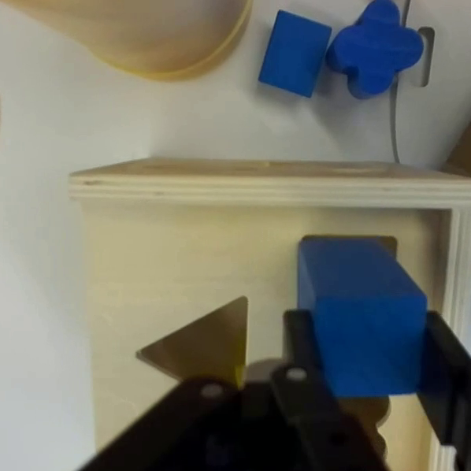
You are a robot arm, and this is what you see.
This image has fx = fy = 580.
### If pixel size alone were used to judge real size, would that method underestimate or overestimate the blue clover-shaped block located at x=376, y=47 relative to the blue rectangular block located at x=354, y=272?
Underestimate

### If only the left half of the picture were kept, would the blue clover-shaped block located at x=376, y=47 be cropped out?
Yes

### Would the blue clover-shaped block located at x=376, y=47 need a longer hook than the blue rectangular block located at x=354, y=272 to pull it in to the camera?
Yes

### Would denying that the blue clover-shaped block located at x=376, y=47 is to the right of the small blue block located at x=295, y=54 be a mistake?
Yes

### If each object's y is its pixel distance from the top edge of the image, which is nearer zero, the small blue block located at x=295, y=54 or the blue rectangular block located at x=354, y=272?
The small blue block

